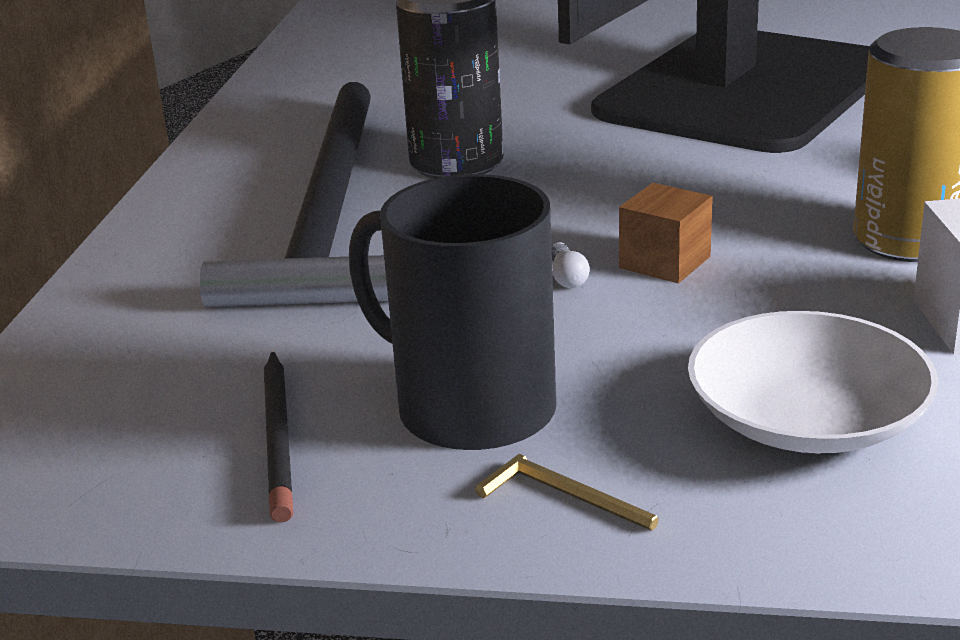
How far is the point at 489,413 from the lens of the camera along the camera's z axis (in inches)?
25.82

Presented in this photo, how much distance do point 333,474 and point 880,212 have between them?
360mm

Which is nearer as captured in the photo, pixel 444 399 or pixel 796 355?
pixel 444 399

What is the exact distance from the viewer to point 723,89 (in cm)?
104.4

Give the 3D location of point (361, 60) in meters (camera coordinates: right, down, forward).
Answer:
(-0.101, -0.220, 1.180)

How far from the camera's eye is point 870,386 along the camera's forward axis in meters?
0.684

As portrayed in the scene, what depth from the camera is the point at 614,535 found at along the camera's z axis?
1.979 ft

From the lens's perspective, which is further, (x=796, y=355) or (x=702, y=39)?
(x=702, y=39)

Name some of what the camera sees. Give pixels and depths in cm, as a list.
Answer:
- pen (277, 441): 66.2 cm
- bowl (812, 380): 69.6 cm

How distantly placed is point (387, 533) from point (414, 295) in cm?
10.8

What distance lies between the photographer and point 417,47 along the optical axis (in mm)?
905

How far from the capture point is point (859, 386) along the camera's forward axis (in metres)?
0.687

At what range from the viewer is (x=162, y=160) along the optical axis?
1.007 m

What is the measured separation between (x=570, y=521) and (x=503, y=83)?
57.0 centimetres

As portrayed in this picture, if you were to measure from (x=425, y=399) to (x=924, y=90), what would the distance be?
0.326 m

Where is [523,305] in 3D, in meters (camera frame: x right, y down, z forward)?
(0.020, -0.007, 0.637)

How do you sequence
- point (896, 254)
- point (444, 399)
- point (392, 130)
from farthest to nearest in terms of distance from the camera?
point (392, 130) → point (896, 254) → point (444, 399)

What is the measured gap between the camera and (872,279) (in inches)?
31.21
